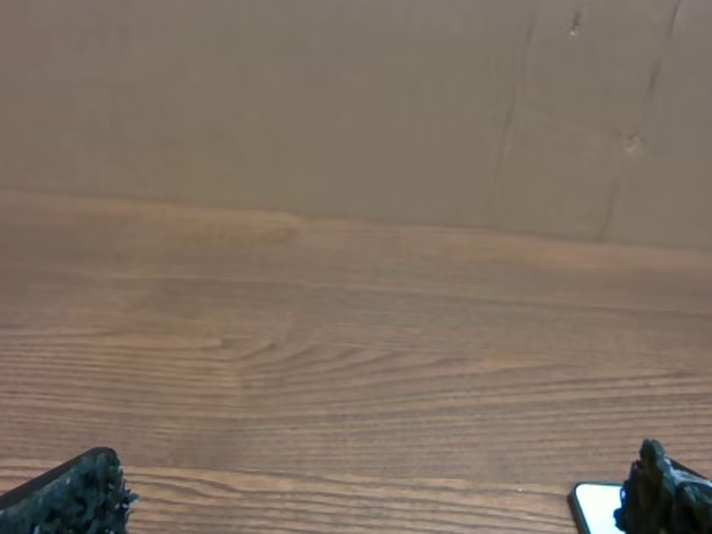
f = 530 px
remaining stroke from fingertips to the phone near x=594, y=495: 147 mm
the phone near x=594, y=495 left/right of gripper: Right
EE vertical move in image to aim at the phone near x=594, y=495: Down
